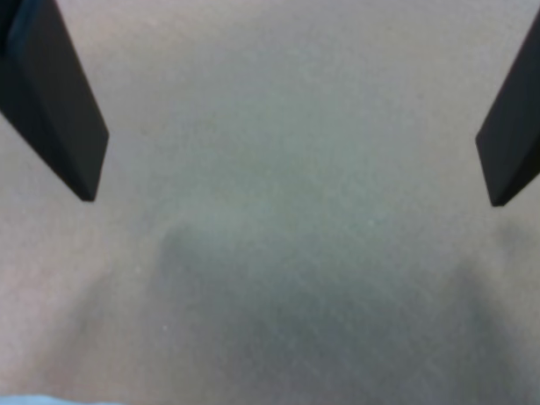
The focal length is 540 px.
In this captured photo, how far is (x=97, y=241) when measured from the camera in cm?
13.7

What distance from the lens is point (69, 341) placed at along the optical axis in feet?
0.39

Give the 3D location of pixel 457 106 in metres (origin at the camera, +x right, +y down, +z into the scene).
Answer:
(0.058, -0.030, 0.170)

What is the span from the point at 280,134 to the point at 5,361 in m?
0.09

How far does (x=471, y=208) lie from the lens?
0.14m

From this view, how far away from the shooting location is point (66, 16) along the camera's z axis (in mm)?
205

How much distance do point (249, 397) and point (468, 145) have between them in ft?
0.31

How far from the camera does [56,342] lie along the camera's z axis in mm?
120

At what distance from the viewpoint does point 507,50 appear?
0.619ft

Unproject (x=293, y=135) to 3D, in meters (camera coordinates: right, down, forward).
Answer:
(0.007, -0.020, 0.162)

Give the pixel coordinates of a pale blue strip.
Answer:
(43, 401)

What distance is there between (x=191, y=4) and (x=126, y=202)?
100 mm

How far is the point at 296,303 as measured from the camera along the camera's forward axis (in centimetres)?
12.5

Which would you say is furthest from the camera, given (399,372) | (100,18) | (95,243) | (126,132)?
(100,18)

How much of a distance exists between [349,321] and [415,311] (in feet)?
0.05

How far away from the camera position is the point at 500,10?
205mm

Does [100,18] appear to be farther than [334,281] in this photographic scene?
Yes

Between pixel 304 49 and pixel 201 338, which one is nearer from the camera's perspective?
pixel 201 338
